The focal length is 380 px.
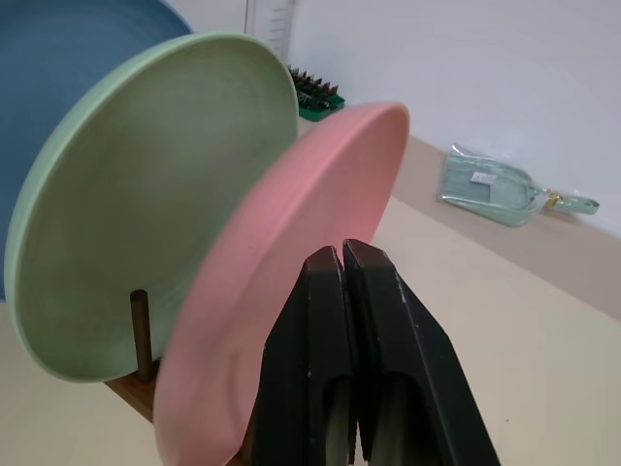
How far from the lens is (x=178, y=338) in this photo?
98mm

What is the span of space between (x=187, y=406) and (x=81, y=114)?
0.089 metres

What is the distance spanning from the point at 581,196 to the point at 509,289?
28.0 cm

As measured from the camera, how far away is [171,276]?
0.213 meters

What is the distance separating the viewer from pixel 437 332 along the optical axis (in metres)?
0.066

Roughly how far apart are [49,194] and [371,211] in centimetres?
14.8

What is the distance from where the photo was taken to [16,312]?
0.124m

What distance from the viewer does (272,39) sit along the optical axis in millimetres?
688

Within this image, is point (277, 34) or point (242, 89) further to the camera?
point (277, 34)

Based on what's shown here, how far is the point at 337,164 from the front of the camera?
102mm

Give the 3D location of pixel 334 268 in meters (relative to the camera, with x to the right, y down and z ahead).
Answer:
(0.006, 0.007, 0.075)

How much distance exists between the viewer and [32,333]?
0.451ft

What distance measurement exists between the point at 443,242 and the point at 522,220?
16.3 cm

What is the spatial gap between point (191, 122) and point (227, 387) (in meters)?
0.117

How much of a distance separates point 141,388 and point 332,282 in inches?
7.26

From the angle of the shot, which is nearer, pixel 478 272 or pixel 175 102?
pixel 175 102

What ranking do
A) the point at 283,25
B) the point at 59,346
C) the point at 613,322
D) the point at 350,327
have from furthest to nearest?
the point at 283,25 > the point at 613,322 > the point at 59,346 > the point at 350,327

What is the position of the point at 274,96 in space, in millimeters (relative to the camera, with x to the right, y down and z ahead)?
(-16, -74, 208)

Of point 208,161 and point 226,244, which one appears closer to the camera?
point 226,244

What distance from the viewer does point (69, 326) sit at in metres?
0.161

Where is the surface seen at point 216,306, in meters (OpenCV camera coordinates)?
(-0.021, 0.018, 0.093)

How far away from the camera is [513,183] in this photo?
21.89 inches

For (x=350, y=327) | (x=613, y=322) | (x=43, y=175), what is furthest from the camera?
(x=613, y=322)
